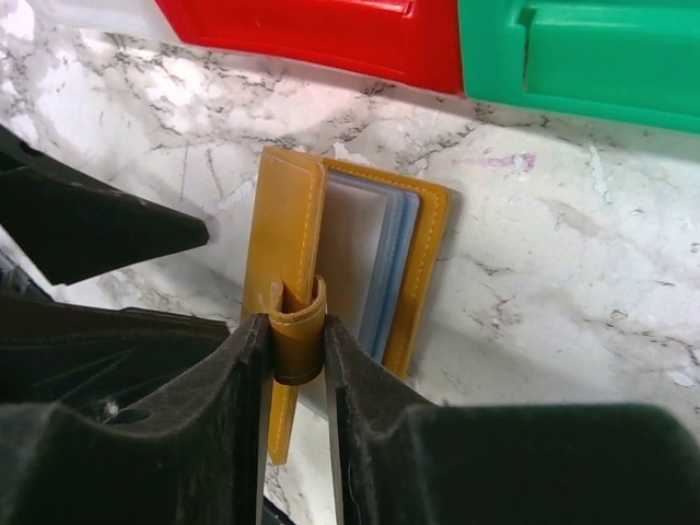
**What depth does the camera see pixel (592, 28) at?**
10.0 cm

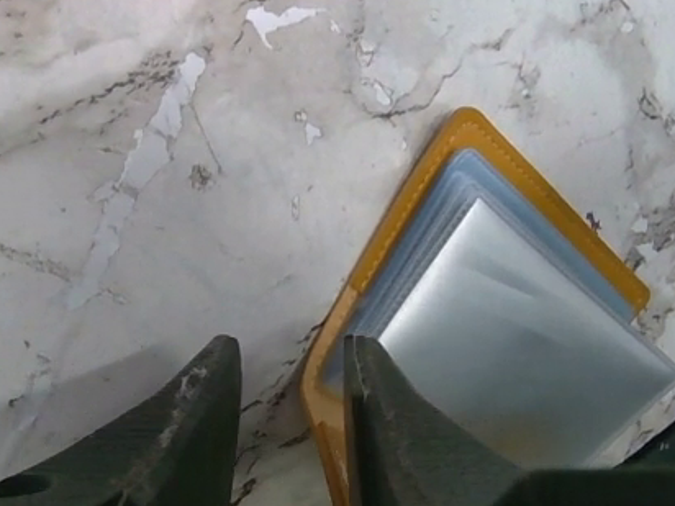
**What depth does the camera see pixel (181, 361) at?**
16.0 cm

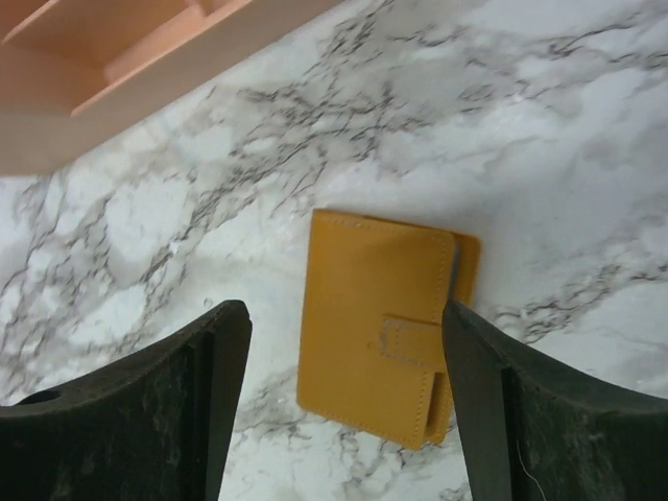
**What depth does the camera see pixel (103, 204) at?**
27.4 cm

